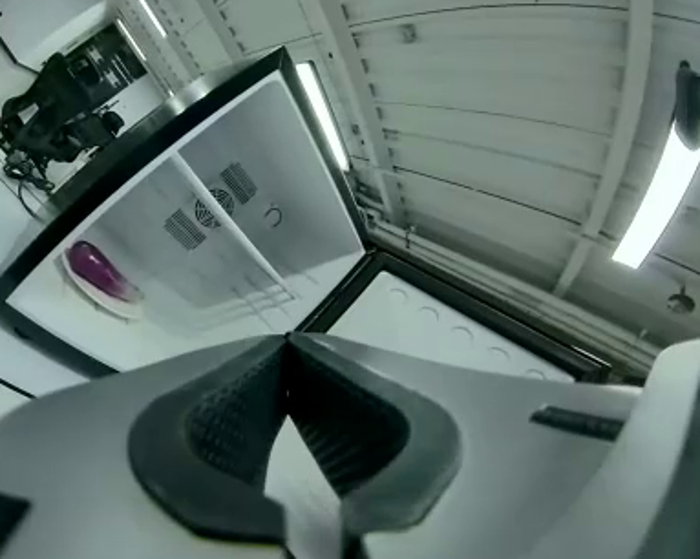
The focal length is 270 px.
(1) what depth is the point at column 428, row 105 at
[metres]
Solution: 1.73
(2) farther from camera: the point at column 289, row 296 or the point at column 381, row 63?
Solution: point at column 381, row 63
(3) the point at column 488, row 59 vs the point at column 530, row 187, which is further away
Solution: point at column 530, row 187
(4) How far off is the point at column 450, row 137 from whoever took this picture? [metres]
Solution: 1.87
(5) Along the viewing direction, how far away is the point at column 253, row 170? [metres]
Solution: 0.47
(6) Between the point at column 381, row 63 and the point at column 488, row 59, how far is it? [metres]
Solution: 0.79
